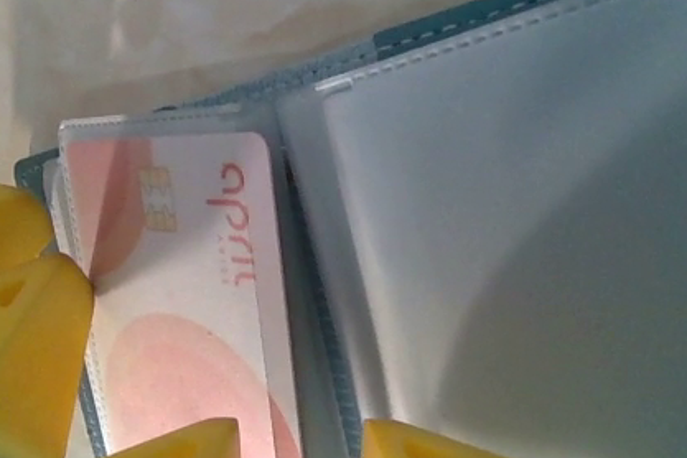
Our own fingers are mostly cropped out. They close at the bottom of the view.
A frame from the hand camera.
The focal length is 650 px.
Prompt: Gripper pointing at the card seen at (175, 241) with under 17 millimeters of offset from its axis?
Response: nope

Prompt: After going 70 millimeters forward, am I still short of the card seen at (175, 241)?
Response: nope

